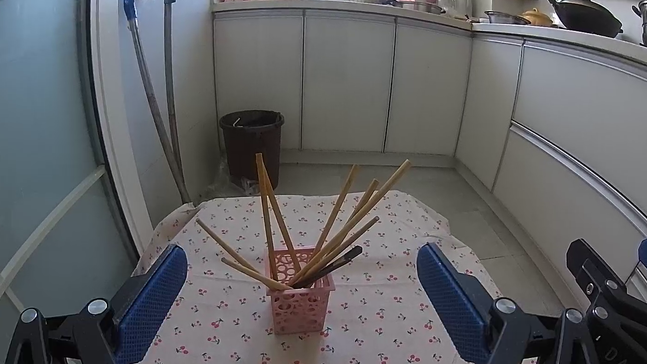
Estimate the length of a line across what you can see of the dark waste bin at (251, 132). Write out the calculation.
True size ≈ 21.3 cm
Edge pixels: (225, 146), (280, 150)
Size in pixels = √((280 - 225)² + (150 - 146)²) = 55 px
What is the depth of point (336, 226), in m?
0.553
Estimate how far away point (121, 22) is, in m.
0.476
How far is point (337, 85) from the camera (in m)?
1.218
